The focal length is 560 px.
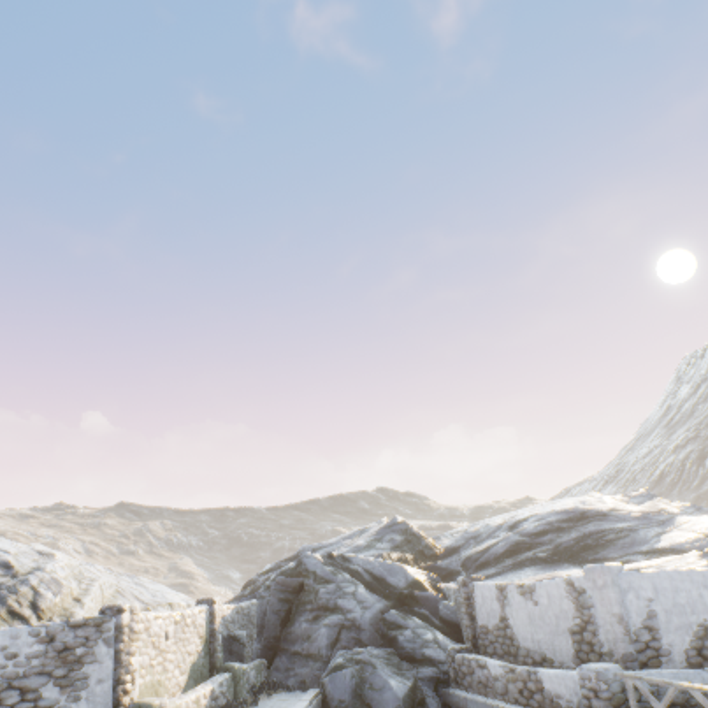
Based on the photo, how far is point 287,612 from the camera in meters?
21.1

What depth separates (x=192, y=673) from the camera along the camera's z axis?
1561 cm

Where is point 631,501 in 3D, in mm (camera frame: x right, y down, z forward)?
(15069, 8360, 31331)

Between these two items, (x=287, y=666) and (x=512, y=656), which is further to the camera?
(x=287, y=666)

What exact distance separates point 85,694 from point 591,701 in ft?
35.6

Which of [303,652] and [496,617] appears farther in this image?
[303,652]

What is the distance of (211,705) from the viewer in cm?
1461

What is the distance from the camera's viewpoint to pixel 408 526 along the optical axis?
2959 centimetres

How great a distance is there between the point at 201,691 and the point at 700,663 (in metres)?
12.2

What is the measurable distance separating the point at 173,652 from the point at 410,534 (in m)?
16.8

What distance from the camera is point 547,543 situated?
90.0 ft

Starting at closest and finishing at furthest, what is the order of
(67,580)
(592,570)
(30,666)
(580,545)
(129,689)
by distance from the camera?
(30,666)
(129,689)
(592,570)
(67,580)
(580,545)

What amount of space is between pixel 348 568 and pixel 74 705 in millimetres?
12251

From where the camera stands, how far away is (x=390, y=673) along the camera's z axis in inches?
669

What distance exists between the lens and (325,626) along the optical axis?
18.9 meters

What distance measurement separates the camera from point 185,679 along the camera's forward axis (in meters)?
15.1

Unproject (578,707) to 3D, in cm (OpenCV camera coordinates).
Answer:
(491, 785, 1210)

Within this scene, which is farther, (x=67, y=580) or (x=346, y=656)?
(x=67, y=580)

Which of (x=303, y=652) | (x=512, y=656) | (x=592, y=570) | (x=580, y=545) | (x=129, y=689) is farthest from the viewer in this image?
(x=580, y=545)

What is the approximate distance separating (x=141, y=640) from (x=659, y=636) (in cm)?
1216

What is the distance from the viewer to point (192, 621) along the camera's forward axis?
16.2 meters

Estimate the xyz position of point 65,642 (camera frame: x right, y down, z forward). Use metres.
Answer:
(-6.37, 6.42, 11.47)

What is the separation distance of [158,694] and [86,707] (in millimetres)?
2610
